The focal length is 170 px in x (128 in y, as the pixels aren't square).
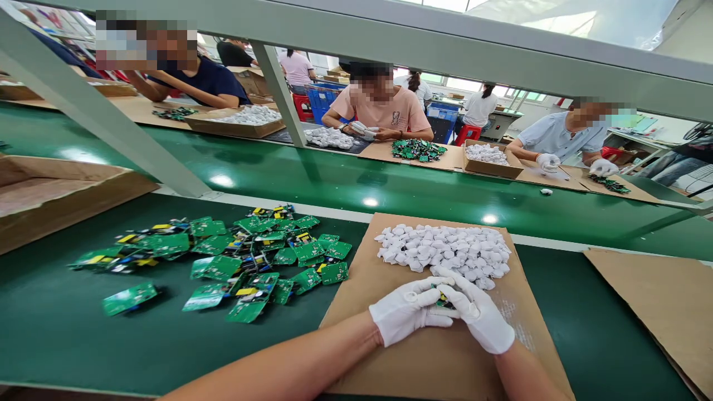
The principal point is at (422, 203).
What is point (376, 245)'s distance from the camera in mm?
397

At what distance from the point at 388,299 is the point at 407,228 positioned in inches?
7.47

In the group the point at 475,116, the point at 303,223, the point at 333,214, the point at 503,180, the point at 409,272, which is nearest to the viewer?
the point at 409,272

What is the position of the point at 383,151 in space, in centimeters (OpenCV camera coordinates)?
(-19.0, -33.3, 84.2)

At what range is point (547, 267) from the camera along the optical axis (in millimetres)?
424

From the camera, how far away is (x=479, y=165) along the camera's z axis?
779 millimetres

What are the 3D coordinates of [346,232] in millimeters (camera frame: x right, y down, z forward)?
(-183, 96, 417)

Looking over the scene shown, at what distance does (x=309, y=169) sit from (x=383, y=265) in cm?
82.3

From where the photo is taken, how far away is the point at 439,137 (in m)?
2.873

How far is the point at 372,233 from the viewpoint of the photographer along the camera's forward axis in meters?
0.422

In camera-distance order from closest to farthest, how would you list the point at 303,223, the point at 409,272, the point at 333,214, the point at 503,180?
the point at 409,272, the point at 303,223, the point at 333,214, the point at 503,180

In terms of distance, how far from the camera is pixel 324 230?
41.8 cm

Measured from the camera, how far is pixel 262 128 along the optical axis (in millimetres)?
759

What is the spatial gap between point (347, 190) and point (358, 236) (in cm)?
95.9

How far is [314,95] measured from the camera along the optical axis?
8.267 ft

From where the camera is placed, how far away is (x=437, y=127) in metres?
2.779

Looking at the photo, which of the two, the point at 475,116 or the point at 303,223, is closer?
the point at 303,223

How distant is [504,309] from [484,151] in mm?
872

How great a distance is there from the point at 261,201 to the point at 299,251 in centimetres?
25.8

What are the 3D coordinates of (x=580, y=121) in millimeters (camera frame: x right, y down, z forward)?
(975, -668, 1073)

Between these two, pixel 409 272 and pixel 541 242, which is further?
pixel 541 242

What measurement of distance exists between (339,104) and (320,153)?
46.5 cm
